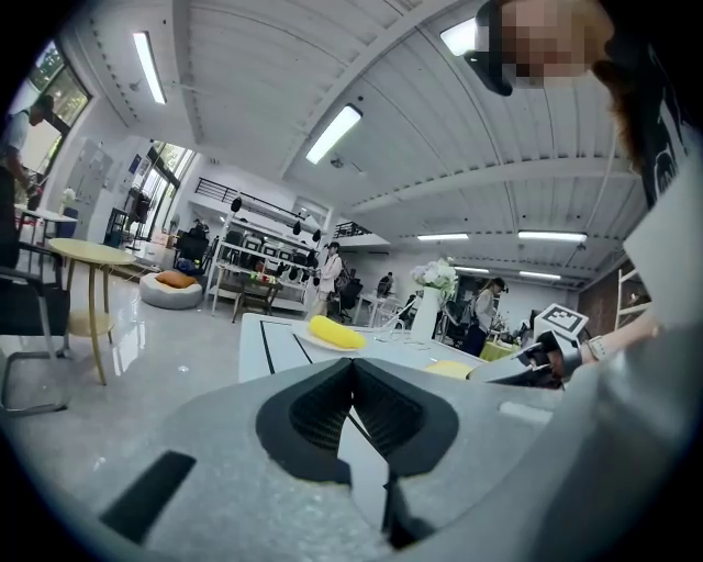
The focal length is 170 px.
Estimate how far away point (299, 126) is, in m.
1.832
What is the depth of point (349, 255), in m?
5.612
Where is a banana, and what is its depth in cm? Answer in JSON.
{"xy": [335, 333], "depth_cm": 40.5}
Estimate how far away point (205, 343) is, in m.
1.346
